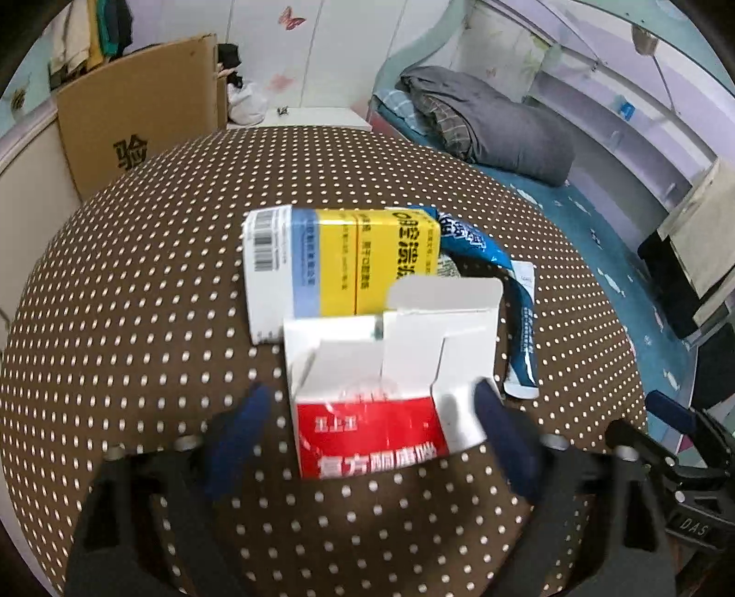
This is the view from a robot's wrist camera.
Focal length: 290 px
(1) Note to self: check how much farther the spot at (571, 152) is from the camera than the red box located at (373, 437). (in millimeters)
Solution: 1007
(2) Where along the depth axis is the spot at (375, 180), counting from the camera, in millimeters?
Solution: 249
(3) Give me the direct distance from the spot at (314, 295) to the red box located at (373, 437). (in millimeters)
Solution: 67
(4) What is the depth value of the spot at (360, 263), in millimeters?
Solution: 131
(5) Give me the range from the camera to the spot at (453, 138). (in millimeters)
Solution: 956
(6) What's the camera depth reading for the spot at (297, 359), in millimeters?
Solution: 116
